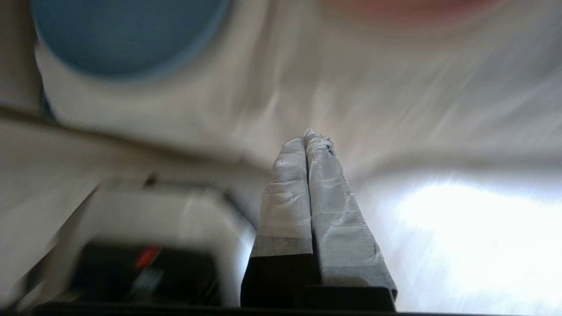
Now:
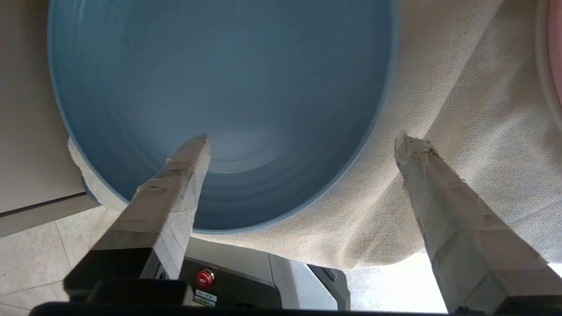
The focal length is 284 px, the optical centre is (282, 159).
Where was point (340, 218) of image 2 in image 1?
[217, 74]
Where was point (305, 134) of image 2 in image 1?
[194, 26]
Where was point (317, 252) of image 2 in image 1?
[207, 107]
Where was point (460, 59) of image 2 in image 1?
out of view
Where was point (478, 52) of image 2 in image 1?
out of view
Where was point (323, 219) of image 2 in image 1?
[207, 76]
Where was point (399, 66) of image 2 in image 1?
out of view
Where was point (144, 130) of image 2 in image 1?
[91, 42]
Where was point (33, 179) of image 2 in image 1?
out of view
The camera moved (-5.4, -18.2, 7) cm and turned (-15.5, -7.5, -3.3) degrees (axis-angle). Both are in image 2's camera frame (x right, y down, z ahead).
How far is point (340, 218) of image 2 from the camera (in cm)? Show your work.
In image 1: (217, 74)
Lens distortion: small
Without the rotation = (217, 74) rotated by (15.5, 7.5, 3.3) degrees = (257, -20)
Disparity in y = -20 - 218 = -238 px
Pixels from centre = -20 - 159 = -179 px
Depth = (focal length * move down - pixels from centre * move ahead) / disparity = (284 * (-18.2) - (-179) * 7) / (-238) = (-5168.8 - (-1253)) / (-238) = -3915.8 / (-238) = 16.5 cm
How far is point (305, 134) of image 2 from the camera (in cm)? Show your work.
In image 1: (194, 26)
Lens distortion: small
Without the rotation = (194, 26) rotated by (15.5, 7.5, 3.3) degrees = (232, -82)
Disparity in y = -82 - 134 = -216 px
Pixels from centre = -82 - 159 = -241 px
Depth = (focal length * move down - pixels from centre * move ahead) / disparity = (284 * (-18.2) - (-241) * 7) / (-216) = (-5168.8 - (-1687)) / (-216) = -3481.8 / (-216) = 16.1 cm
